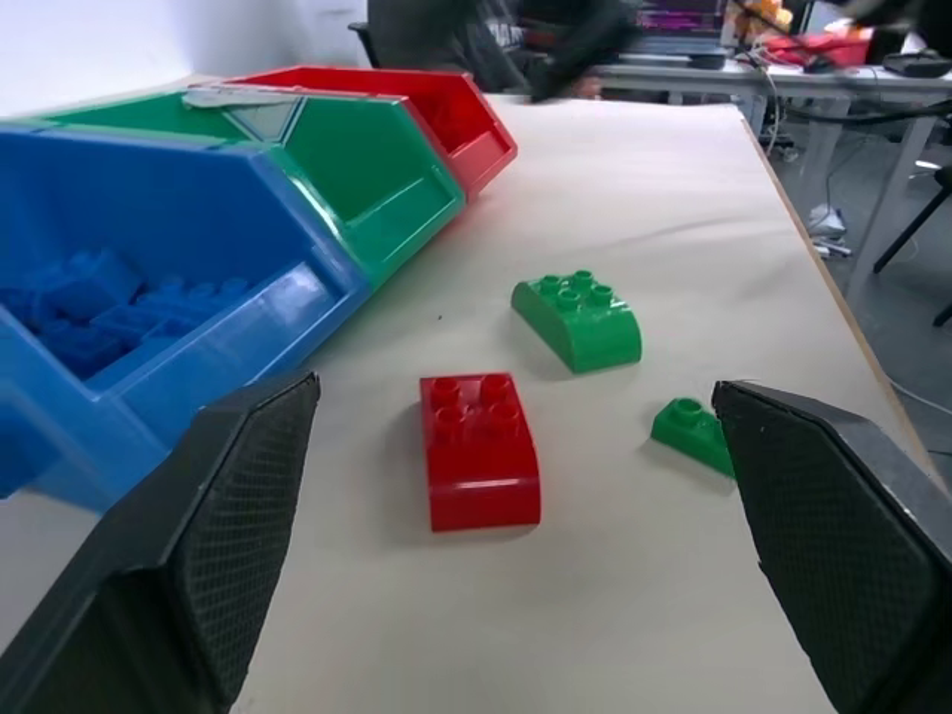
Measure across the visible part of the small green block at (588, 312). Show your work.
Actual size ≈ 3.5 cm
Endpoints: (551, 347), (611, 291)
Size in pixels = sqrt((611 - 551)^2 + (347 - 291)^2) = 82 px
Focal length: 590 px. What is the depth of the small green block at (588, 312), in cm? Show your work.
Depth = focal length * actual size / size in pixels = 590 * 3.5 / 82 = 25.2 cm
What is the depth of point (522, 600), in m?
0.147
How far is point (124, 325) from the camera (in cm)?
23.4
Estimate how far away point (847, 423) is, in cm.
7.5
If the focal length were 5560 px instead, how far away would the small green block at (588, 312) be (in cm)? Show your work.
Depth = focal length * actual size / size in pixels = 5560 * 3.5 / 82 = 237.3 cm
